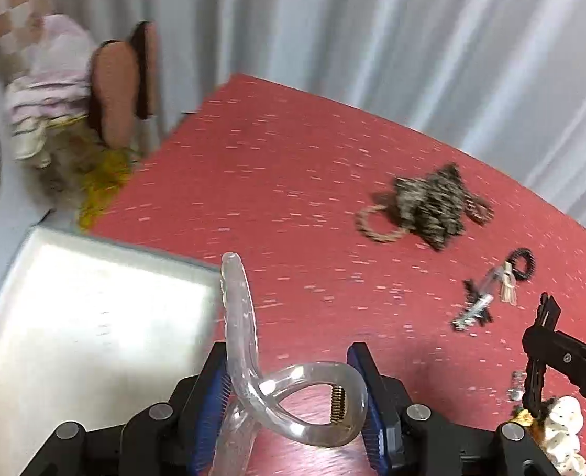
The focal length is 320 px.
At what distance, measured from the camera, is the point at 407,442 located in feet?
0.209

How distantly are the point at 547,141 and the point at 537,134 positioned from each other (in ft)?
0.090

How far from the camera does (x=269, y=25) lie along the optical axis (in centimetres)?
54.5

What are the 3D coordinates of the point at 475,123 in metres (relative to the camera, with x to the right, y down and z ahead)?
(0.375, -0.245, 0.566)

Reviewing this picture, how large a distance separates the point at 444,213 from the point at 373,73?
46.7 centimetres

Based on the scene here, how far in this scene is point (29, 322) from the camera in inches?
8.54

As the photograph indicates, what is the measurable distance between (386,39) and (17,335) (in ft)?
2.500

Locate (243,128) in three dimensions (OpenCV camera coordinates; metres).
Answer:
(-0.065, -0.147, 0.409)

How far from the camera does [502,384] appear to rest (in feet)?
0.844

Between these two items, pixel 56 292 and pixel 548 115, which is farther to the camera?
pixel 548 115

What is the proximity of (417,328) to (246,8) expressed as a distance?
67.2 cm

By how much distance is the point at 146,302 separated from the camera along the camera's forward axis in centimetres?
25.2

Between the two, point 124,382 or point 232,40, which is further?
point 232,40

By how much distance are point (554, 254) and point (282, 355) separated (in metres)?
0.450

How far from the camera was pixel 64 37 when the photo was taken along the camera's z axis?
1.486 feet

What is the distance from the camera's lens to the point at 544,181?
59.7 centimetres

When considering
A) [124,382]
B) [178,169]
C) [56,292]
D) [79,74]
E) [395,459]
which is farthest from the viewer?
[79,74]

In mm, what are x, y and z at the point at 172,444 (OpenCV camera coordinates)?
(-29, 48, 61)

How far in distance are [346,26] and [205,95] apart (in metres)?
0.427

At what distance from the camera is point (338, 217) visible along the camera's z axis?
34.4 centimetres

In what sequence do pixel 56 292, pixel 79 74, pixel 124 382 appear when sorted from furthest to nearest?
pixel 79 74 → pixel 56 292 → pixel 124 382

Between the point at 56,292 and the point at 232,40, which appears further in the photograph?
the point at 232,40

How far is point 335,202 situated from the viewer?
1.167ft
